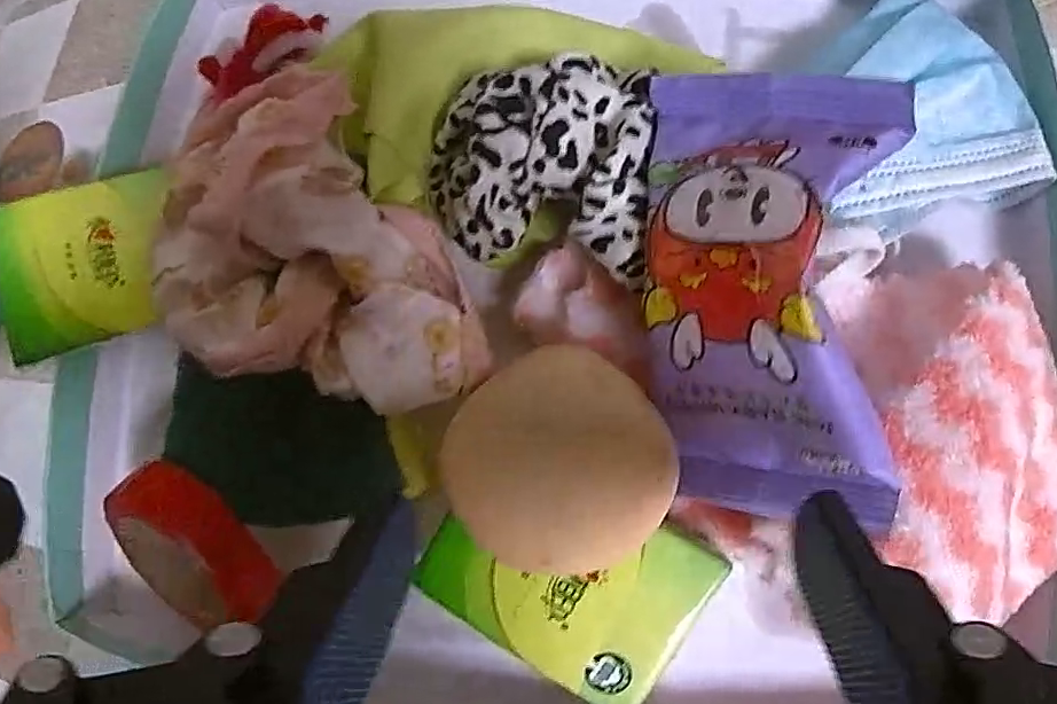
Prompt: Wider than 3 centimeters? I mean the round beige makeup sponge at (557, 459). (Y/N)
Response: Y.

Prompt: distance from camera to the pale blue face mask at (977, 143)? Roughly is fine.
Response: Approx. 17 centimeters.

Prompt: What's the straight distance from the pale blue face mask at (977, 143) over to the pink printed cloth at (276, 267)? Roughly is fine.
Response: Approx. 18 centimeters.

